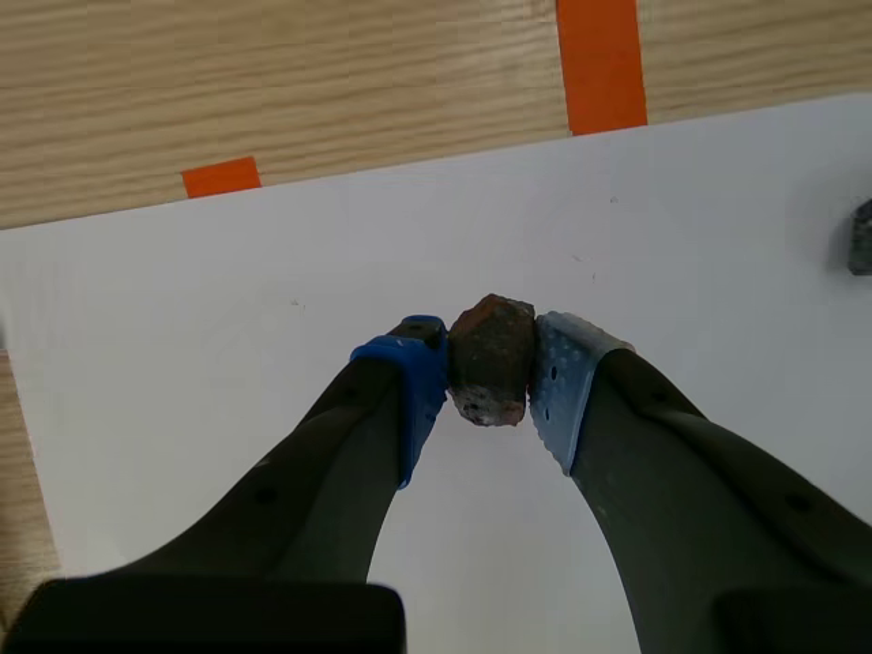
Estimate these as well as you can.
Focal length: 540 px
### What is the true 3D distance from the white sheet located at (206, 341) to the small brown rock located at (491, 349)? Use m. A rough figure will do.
I get 0.08 m.

